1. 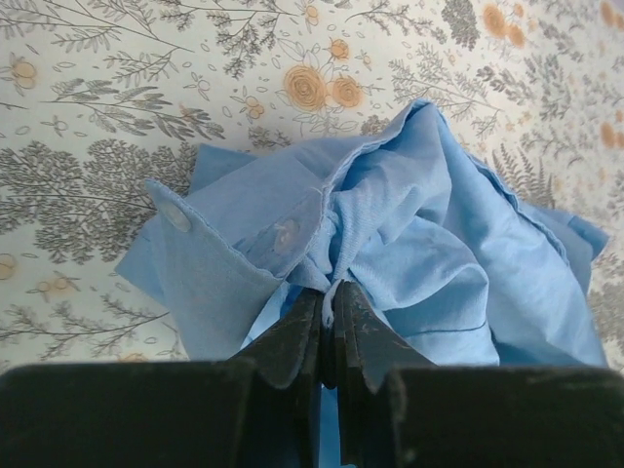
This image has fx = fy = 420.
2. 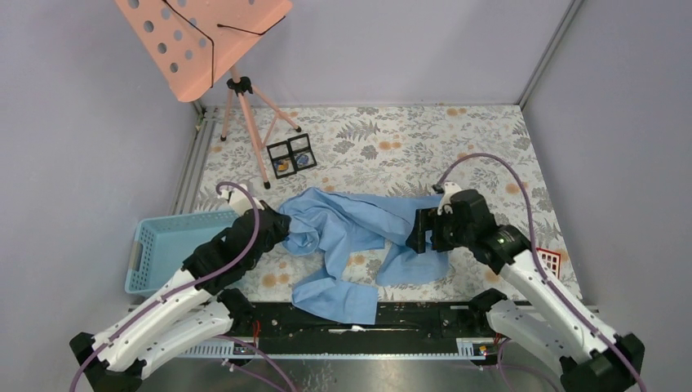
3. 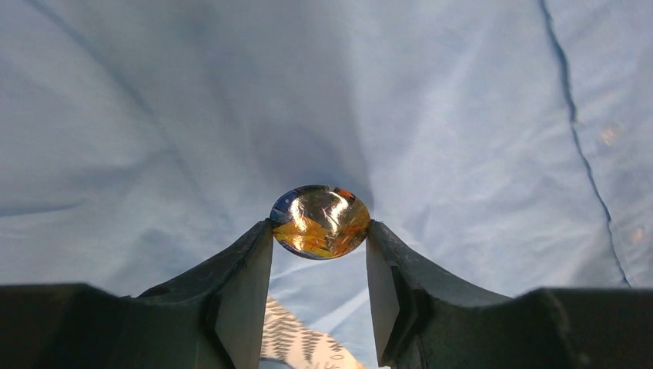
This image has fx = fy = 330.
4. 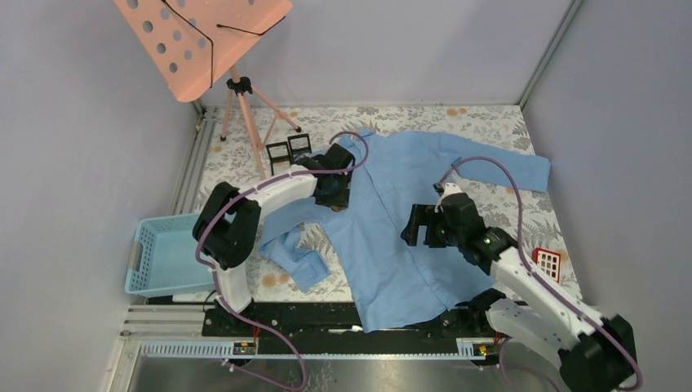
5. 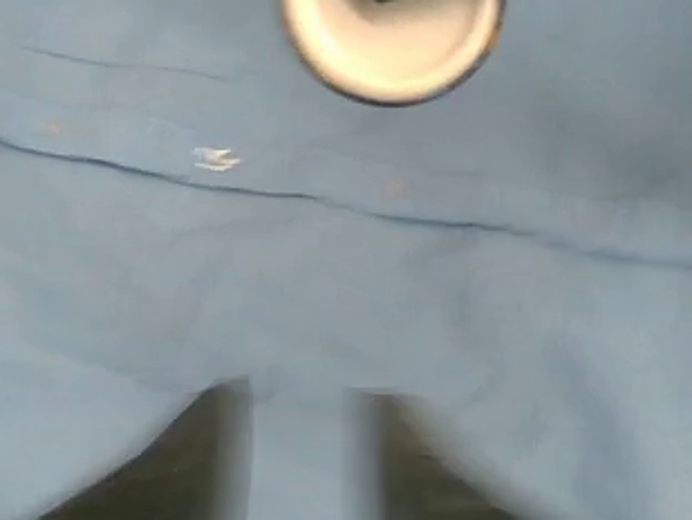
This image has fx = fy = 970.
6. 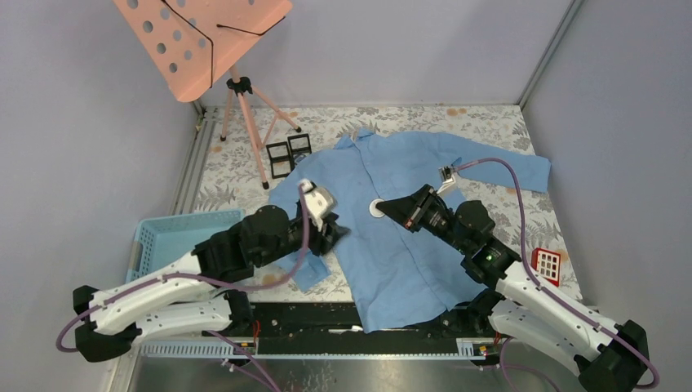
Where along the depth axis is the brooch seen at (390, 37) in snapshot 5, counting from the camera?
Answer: Depth: 18.8cm.
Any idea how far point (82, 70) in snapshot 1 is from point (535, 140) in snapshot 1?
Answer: My estimate is 47.6cm.
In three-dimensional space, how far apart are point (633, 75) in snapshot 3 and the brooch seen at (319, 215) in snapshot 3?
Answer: Around 17.3cm.
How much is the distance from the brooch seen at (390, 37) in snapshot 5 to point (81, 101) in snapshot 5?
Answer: The distance is about 33.2cm.
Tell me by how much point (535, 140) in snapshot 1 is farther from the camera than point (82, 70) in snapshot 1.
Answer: Point (535, 140) in snapshot 1 is 22.0cm farther back.
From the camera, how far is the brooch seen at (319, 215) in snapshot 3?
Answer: I'd estimate 13.8cm.
